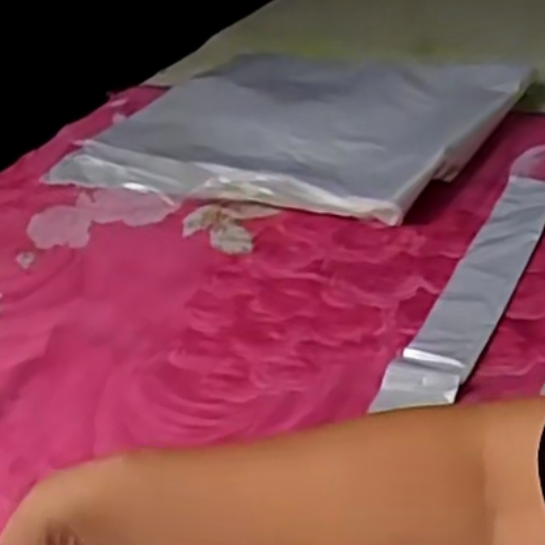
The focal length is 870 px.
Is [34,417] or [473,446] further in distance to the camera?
[34,417]

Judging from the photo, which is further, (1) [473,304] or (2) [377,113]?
(2) [377,113]

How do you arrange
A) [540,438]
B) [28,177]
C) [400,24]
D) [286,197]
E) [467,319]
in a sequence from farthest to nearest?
[400,24], [28,177], [286,197], [467,319], [540,438]

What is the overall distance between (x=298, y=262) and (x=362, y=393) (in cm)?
18.4

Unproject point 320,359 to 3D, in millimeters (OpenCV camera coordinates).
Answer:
(36, 66, 656)

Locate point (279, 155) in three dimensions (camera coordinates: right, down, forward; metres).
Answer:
(0.008, -0.123, 0.901)

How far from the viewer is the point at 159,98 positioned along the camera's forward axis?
106.4cm

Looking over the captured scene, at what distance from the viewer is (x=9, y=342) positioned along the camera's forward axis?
2.377ft

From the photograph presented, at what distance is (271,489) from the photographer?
0.38 m

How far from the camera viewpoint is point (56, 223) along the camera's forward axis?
877 mm

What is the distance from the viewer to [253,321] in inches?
27.72

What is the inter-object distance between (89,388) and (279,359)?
0.14 metres

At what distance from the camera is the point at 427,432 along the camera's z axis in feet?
1.17

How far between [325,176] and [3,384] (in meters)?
0.36

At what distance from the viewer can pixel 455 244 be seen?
75.2cm

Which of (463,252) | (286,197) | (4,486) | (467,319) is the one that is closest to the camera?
(4,486)

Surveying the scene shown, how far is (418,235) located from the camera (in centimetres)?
77.3

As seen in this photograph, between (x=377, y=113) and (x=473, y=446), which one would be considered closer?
(x=473, y=446)

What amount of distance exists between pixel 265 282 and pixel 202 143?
256 millimetres

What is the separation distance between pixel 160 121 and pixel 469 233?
0.41 meters

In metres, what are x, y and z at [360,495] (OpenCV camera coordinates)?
(0.036, 0.092, 0.360)

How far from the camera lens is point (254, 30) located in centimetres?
123.0

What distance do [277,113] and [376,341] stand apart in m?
0.39
